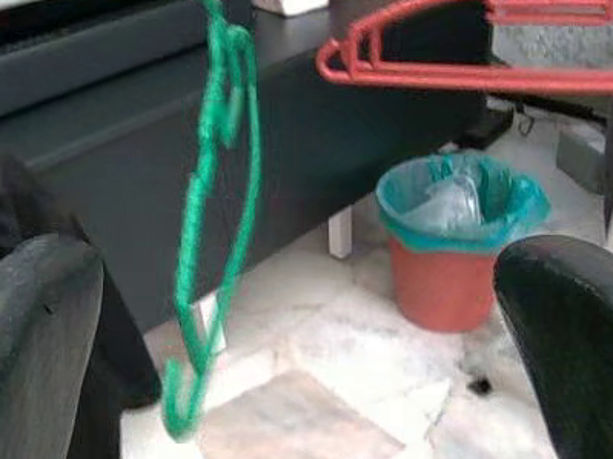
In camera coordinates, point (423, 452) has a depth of 97.5 cm.
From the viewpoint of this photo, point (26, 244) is 8.8 cm away.
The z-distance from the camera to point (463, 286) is 108.5 cm.
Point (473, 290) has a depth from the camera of 109.4 cm.
